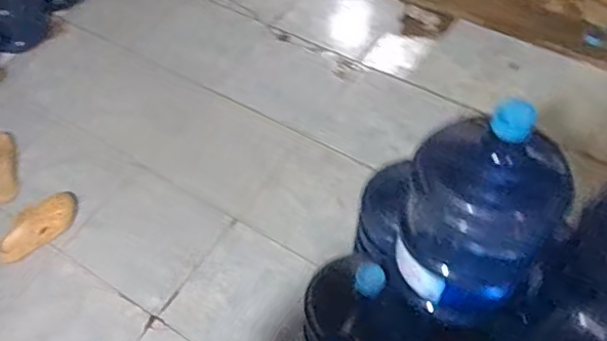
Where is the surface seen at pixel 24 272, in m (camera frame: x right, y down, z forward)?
(-0.821, 0.299, 1.614)

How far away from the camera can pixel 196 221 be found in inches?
75.99

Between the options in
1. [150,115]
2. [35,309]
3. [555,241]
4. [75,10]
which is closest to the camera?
[555,241]

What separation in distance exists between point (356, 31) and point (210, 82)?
0.67 meters

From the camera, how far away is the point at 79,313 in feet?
5.11

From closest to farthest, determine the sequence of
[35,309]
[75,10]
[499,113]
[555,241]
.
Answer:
[499,113] < [555,241] < [35,309] < [75,10]

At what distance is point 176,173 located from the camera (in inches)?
76.62

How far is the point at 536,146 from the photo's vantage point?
38.53 inches

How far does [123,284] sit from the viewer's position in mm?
1824

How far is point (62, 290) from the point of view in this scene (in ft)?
5.21

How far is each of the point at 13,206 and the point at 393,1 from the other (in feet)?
5.40

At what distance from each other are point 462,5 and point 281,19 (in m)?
0.84

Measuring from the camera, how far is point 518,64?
225.7cm

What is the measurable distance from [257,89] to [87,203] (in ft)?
2.49

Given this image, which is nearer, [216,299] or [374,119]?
[216,299]

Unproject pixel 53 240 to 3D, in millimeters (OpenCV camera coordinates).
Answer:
(-766, 212, 1703)

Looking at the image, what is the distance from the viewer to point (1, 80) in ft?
6.67

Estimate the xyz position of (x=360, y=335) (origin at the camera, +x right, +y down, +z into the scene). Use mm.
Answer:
(123, 362, 1274)

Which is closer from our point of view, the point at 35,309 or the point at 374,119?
the point at 35,309

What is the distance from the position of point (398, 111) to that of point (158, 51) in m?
0.89

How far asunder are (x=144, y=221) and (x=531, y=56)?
1485 millimetres

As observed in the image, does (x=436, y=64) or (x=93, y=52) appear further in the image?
(x=436, y=64)

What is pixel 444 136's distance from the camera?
1088mm
